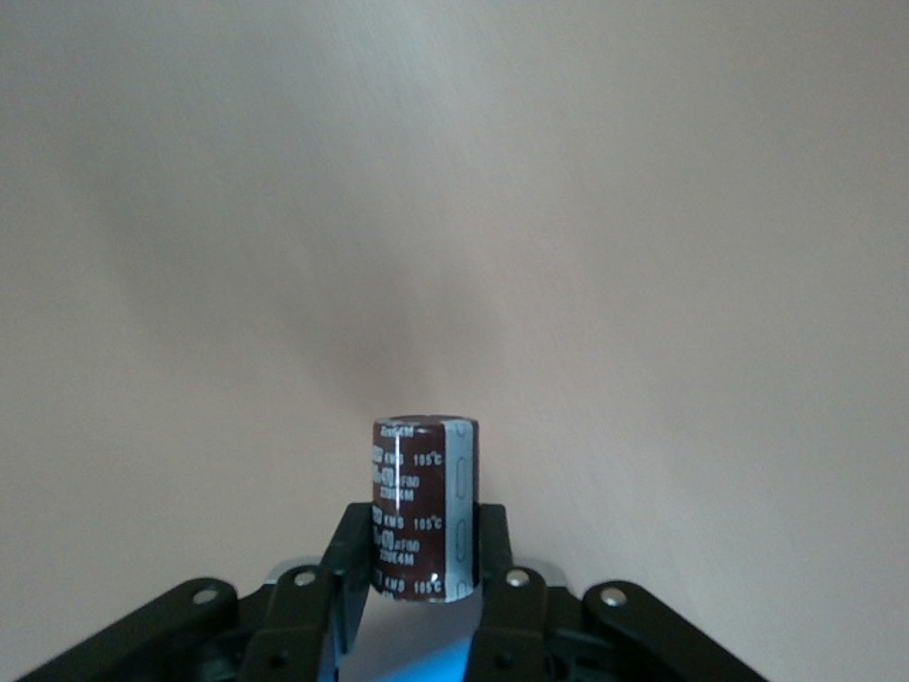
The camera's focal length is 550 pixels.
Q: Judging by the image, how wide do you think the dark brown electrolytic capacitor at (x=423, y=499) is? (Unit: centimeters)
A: 2.6 centimeters
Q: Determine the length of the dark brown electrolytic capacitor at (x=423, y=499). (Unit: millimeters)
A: 45 millimeters
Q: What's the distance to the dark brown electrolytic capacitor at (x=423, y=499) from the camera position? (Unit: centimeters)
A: 13.7 centimeters
